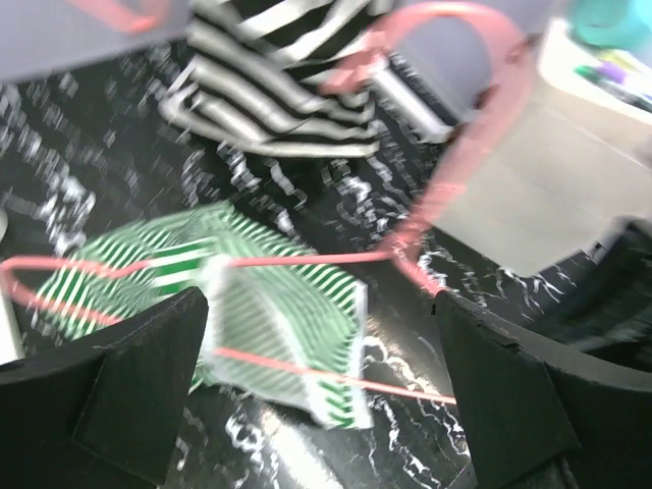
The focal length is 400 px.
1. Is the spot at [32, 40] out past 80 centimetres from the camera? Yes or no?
no
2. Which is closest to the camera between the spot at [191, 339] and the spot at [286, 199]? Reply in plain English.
The spot at [191, 339], I think.
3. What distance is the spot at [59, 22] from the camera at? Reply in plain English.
Roughly 48.1 centimetres.
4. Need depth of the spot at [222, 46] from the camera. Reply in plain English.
Looks like 48.1 centimetres.
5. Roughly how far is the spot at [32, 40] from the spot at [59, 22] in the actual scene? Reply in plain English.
Close to 3.9 centimetres.
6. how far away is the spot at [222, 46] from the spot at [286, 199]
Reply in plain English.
I'd say 20.1 centimetres.
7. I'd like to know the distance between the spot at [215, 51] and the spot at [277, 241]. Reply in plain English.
Around 24.6 centimetres.
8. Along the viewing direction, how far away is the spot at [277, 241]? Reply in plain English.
It's 48.6 centimetres away.
